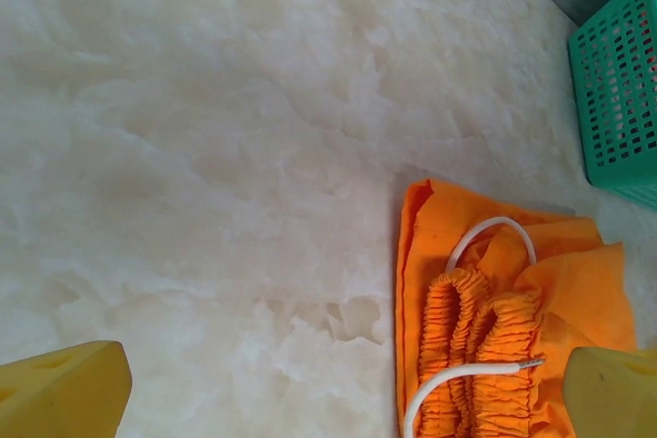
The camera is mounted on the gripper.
### Would turning the camera to the left make the bright orange shorts @ (573,291) drift toward the edge of the frame?
yes

### Would shoving the drawstring @ (473,369) rightward bring it closer to the middle of the picture?
no

